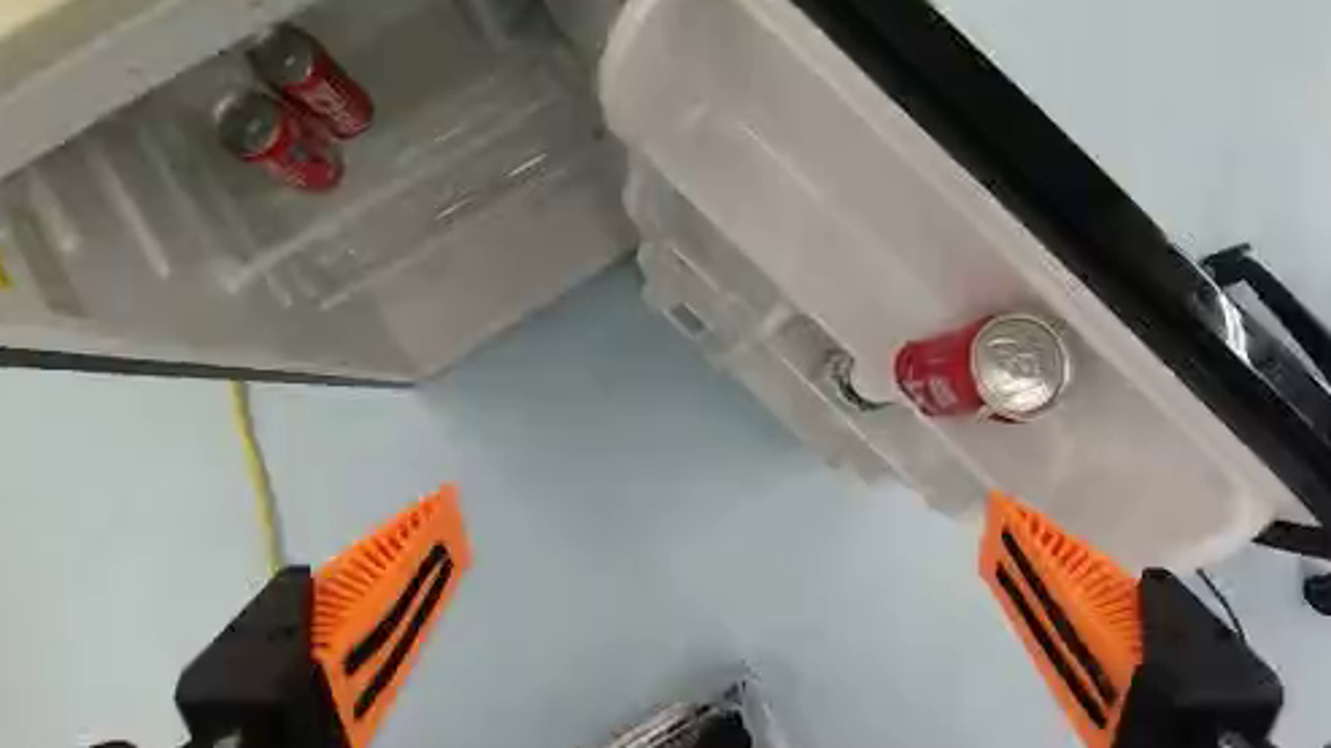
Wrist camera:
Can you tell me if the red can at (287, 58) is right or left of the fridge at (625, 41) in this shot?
left
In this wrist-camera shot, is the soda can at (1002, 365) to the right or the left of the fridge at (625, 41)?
right
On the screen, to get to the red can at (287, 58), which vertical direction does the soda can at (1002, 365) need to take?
up
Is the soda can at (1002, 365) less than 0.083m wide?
yes
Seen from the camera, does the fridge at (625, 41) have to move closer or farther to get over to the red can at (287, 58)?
farther
